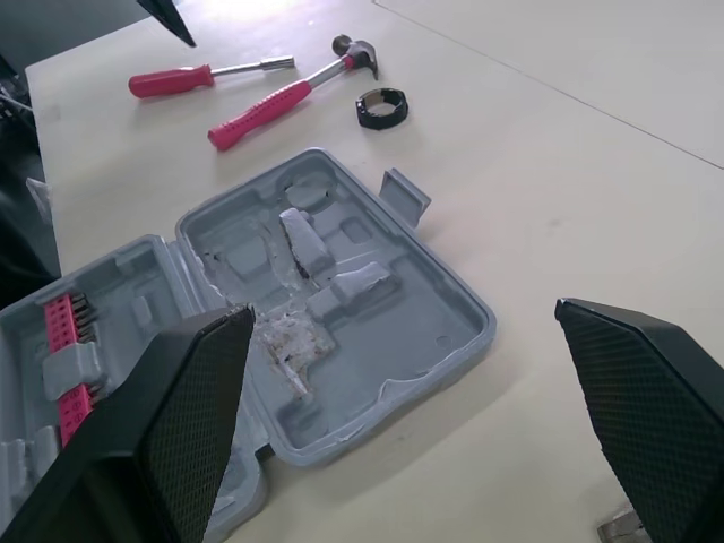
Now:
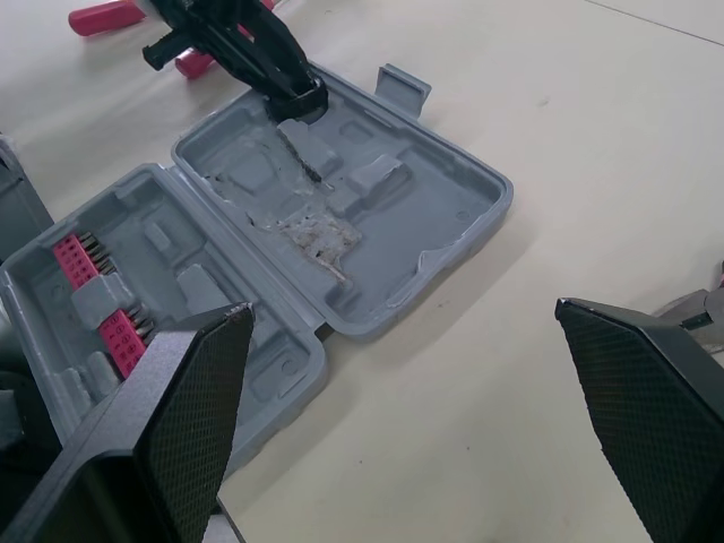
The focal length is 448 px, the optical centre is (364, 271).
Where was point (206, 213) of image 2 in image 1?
[192, 294]
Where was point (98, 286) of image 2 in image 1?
[71, 355]
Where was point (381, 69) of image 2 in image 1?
[386, 173]
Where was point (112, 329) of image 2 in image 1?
[69, 404]
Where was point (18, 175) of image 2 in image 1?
[46, 223]
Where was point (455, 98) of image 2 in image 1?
[465, 206]
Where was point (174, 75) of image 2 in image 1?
[207, 144]
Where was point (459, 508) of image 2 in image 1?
out of view
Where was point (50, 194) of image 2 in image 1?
[66, 246]
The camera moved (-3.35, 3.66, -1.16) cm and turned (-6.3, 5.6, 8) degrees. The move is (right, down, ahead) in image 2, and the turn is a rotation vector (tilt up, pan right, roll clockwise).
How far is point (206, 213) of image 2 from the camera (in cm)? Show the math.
In image 1: (192, 294)
Lens distortion: small
Without the rotation = (192, 294) rotated by (6.3, -5.6, -8) degrees = (142, 273)
Disparity in x = 142 - 206 = -64 px
Pixels from centre = 142 - 364 = -222 px
Depth = (focal length · move right - pixels from centre · move ahead) / disparity = (448 · (-3.35) - (-222) · (-1.16)) / (-64) = (-1500.8 - 257.52) / (-64) = -1758.32 / (-64) = 27.5 cm
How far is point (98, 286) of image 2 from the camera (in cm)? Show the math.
In image 1: (71, 355)
Lens distortion: small
Without the rotation = (71, 355) rotated by (6.3, -5.6, -8) degrees = (23, 354)
Disparity in x = 23 - 98 = -75 px
Pixels from centre = 23 - 364 = -341 px
Depth = (focal length · move right - pixels from centre · move ahead) / disparity = (448 · (-3.35) - (-341) · (-1.16)) / (-75) = (-1500.8 - 395.56) / (-75) = -1896.36 / (-75) = 25.3 cm
